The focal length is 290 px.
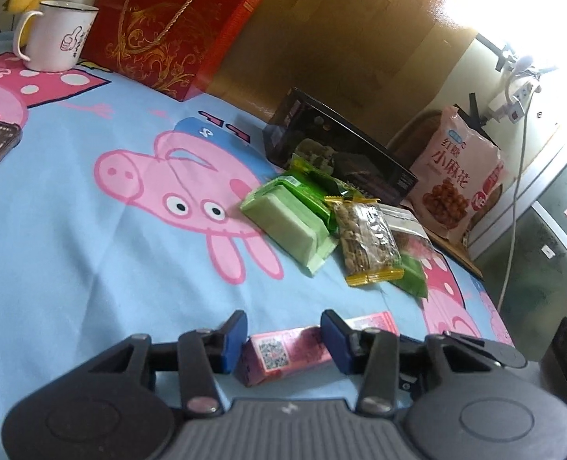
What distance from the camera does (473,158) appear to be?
496mm

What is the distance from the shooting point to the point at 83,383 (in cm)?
5.5

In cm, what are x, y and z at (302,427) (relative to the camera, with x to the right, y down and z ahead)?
(0.4, 4.1, 5.1)

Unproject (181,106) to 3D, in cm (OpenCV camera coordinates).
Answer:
(-13.0, -15.9, 33.6)

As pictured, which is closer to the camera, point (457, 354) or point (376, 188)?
point (457, 354)

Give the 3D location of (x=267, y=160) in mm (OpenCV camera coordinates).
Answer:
(-19, -85, 351)

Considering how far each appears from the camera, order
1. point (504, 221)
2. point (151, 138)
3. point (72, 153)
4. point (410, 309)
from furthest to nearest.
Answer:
point (504, 221), point (410, 309), point (151, 138), point (72, 153)

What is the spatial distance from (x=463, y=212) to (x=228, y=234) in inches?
20.65

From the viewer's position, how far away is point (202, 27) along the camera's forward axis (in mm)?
297

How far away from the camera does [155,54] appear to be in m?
0.313

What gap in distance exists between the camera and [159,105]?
0.304 metres

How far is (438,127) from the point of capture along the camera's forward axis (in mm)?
516

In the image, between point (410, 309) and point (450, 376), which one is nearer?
point (450, 376)

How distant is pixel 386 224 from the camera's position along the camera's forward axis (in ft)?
0.928

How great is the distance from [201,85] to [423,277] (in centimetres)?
40.2

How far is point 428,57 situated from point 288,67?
25.9 cm

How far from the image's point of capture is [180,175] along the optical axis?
0.754 ft

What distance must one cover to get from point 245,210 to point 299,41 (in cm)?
35.9

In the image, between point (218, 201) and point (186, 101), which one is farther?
point (186, 101)

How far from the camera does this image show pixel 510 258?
1.578 feet

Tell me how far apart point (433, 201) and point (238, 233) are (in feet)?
1.503

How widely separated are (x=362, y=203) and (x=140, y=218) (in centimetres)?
21.1

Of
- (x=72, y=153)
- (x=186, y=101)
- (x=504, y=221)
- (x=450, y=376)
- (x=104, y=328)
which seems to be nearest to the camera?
(x=450, y=376)
